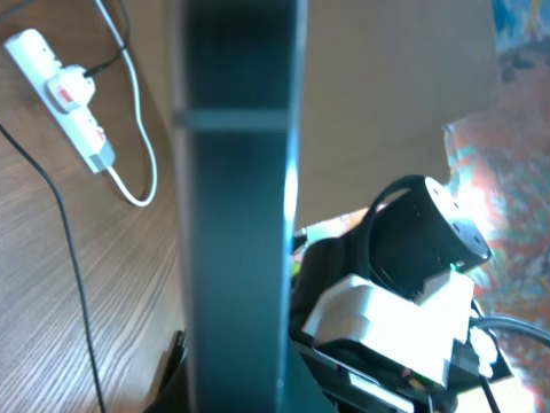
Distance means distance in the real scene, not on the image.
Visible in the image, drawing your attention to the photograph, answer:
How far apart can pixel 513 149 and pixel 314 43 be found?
216.8 centimetres

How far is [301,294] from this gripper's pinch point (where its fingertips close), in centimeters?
14.8

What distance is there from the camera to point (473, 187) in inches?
100.94

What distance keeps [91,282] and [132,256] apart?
0.395 feet

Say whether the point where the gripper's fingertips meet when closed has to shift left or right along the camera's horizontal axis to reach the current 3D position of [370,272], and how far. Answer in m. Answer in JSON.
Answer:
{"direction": "right", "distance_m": 0.066}

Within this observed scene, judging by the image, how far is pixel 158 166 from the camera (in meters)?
0.800

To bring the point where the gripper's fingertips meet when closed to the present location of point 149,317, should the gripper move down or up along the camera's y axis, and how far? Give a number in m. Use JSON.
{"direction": "down", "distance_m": 0.146}

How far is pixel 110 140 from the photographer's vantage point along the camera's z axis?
0.628 m

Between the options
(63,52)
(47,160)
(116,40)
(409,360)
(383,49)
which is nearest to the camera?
(409,360)

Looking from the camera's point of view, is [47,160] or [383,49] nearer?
[47,160]

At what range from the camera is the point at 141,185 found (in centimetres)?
69.4

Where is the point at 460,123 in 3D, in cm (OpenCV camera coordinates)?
(116.3, -52.5, 242.3)

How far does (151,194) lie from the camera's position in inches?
28.07

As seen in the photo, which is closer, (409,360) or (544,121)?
(409,360)

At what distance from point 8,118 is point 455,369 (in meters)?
0.488

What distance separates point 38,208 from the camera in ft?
1.365

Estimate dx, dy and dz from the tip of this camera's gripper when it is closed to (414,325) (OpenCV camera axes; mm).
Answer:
(59, 10, 47)

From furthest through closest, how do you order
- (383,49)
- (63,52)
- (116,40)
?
(383,49) > (116,40) > (63,52)

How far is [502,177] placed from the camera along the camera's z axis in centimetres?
254.0

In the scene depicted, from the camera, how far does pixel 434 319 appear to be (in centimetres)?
14.5

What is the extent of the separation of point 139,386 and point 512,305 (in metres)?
3.124

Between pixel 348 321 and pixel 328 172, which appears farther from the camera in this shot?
pixel 328 172

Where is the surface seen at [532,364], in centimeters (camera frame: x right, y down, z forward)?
(200.1, 123.1, 301.6)

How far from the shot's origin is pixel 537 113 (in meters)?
2.394

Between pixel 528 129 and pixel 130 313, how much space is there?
2696mm

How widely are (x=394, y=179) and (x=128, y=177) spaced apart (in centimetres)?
65.7

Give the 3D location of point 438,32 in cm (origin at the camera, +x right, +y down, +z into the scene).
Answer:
(36.5, -39.0, 85.6)
